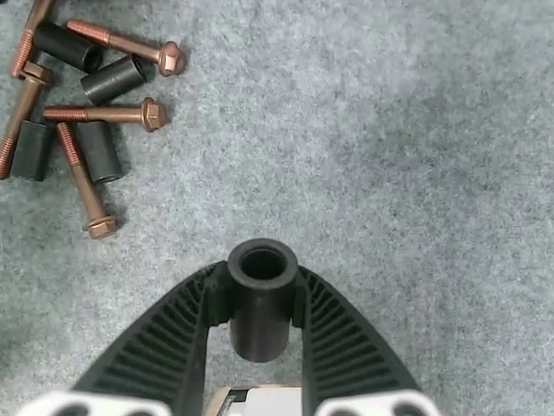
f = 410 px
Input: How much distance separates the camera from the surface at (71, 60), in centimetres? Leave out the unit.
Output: 24.2
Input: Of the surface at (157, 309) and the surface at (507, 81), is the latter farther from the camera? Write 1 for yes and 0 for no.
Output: 1
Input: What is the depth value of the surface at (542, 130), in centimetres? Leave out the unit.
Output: 24.8
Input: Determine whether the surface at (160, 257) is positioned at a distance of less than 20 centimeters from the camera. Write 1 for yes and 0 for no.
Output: 0
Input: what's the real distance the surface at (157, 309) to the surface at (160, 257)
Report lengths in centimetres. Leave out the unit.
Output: 15.9
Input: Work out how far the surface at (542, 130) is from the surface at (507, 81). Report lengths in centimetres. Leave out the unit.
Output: 3.7
